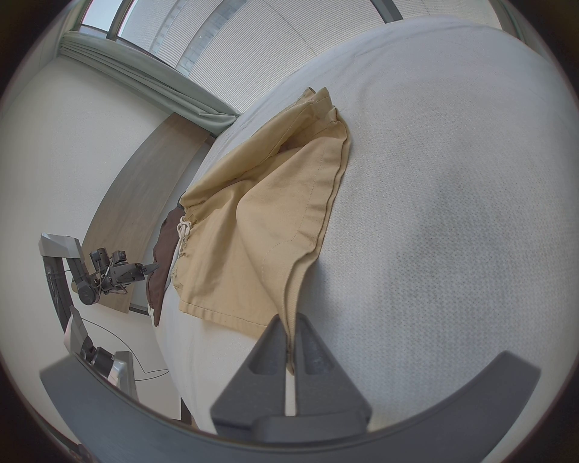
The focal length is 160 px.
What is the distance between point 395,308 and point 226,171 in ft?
0.773

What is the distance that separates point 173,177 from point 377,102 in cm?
123.5

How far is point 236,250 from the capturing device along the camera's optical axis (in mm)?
168

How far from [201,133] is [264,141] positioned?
141.9cm

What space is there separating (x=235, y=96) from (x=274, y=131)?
4.277ft

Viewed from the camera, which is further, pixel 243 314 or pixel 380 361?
pixel 243 314

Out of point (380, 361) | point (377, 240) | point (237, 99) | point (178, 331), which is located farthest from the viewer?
point (237, 99)

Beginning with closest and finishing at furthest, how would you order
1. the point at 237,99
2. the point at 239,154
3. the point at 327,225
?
the point at 327,225
the point at 239,154
the point at 237,99

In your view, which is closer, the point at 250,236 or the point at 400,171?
the point at 400,171

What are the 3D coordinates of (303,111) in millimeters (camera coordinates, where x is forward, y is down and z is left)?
(121, -110, -14)

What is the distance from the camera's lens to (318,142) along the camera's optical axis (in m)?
0.130

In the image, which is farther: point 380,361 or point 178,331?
point 178,331

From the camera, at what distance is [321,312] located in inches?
3.50

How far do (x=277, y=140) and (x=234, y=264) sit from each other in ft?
0.454

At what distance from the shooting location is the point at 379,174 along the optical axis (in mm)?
98

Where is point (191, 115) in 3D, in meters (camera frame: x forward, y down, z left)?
(0.912, -0.899, 0.754)

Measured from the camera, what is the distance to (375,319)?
0.068 m

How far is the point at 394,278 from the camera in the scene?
7.0cm

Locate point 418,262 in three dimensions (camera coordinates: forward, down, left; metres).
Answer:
(0.065, 0.015, -0.066)

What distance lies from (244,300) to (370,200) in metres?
0.128

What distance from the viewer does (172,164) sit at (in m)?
0.919

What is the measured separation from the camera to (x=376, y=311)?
69mm

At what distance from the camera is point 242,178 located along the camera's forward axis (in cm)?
21.3
